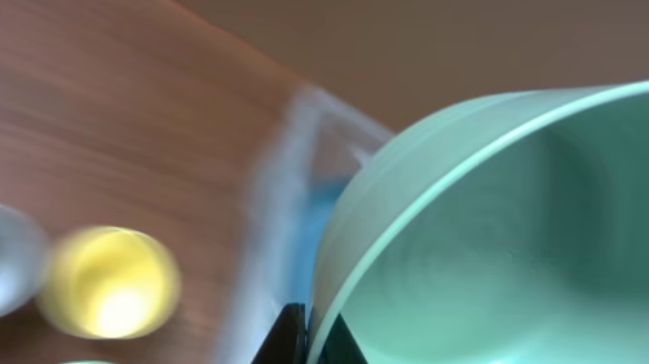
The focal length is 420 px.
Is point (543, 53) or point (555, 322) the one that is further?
point (543, 53)

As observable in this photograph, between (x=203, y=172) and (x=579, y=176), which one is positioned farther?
(x=203, y=172)

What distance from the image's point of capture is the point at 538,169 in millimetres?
125

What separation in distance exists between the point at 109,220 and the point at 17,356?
12.6 cm

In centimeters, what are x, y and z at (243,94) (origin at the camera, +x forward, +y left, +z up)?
(53.8, 10.5, 11.3)

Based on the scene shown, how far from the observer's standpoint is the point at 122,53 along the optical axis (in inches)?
17.97

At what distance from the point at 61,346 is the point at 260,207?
0.758 ft

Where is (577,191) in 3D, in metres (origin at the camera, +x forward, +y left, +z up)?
(0.127, -0.076, -0.003)

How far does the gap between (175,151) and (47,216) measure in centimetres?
13.9

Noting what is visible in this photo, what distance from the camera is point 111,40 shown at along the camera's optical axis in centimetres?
45.4

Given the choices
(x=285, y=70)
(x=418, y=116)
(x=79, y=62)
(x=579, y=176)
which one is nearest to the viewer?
(x=579, y=176)

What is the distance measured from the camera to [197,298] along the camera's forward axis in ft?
1.33

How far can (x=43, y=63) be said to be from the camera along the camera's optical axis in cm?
40.0

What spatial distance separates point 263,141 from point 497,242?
420mm

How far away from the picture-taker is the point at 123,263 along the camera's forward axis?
344 millimetres

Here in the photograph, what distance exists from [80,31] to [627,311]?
0.51m

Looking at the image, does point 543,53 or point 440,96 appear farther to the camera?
point 440,96

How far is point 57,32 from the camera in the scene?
42.0 cm

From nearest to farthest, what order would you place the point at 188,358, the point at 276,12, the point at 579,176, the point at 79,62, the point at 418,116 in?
the point at 579,176
the point at 188,358
the point at 79,62
the point at 276,12
the point at 418,116

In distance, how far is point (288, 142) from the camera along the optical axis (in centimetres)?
45.9

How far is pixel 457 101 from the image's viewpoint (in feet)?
2.06

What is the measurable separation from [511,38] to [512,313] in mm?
481

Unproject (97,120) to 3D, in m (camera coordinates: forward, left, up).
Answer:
(0.411, 0.227, 0.062)
